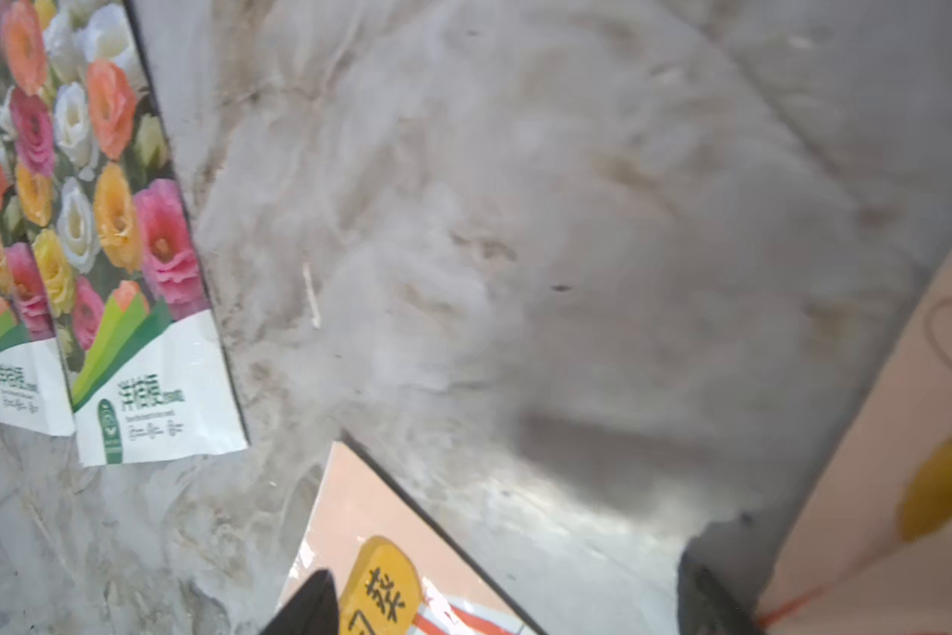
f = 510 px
(1) The gripper needs to line up with the flower packet at (107, 234); what side-to-side move does that take?
A. 0.147m left
B. 0.147m right
Solution: A
(2) Please report the distance between the lens and the flower packet at (107, 234).
A. 0.452m
B. 0.289m
C. 0.185m
D. 0.708m
Solution: C
(3) Vertically, in the tool's frame, how far is it from the tool tip's line to the flower packet at (107, 234)?
A. 0.027m down
B. 0.027m up
Solution: B
